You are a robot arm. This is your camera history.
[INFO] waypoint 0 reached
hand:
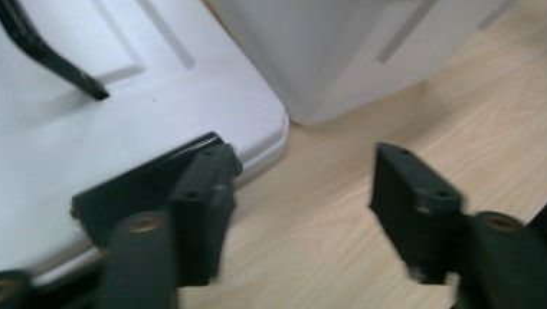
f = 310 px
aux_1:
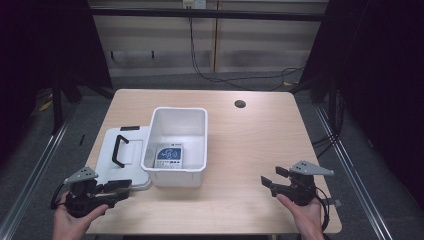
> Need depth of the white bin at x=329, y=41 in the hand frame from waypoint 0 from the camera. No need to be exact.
15 centimetres
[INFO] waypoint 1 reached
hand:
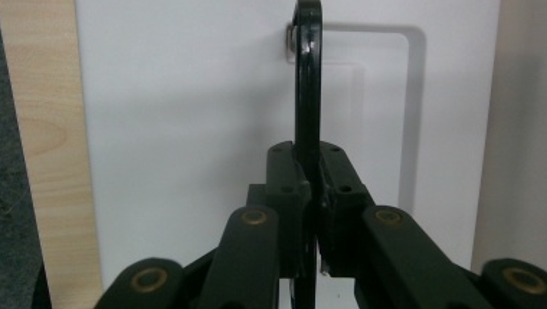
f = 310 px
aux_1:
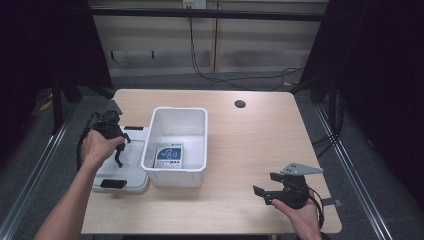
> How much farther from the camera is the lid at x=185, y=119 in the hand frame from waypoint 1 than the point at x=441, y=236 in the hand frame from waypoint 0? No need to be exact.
9 centimetres
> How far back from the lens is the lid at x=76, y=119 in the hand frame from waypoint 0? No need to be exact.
15 centimetres
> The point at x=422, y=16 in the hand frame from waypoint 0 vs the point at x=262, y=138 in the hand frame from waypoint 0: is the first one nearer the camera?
Yes
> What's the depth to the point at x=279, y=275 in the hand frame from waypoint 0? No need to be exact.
17 centimetres
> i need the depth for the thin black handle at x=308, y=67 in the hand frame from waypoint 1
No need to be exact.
9 centimetres
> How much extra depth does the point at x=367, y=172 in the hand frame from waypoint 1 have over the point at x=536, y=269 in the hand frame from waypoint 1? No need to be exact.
11 centimetres
